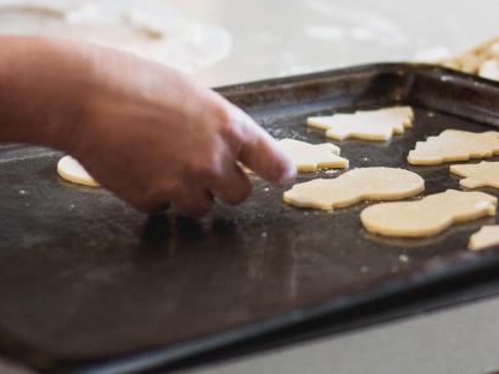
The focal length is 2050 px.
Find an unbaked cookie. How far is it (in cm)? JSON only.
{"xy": [427, 213], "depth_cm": 100.3}
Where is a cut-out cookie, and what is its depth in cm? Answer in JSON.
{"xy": [355, 188], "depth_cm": 104.2}
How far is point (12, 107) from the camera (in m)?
0.932
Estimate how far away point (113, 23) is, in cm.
150.1
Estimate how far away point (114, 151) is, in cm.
95.0
